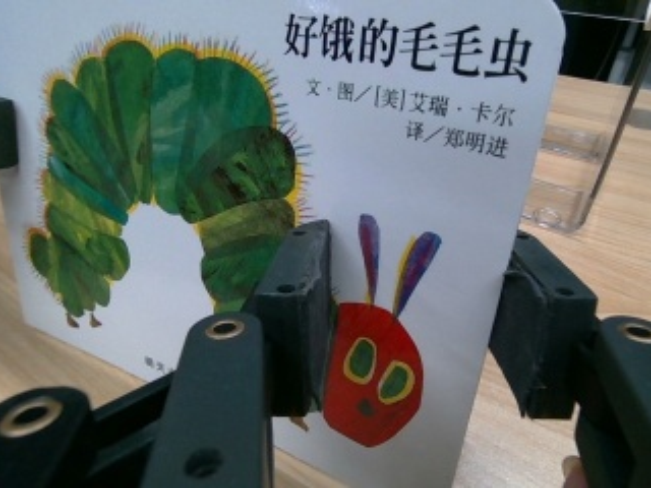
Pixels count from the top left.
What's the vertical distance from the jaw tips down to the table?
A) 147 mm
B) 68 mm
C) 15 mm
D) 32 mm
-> B) 68 mm
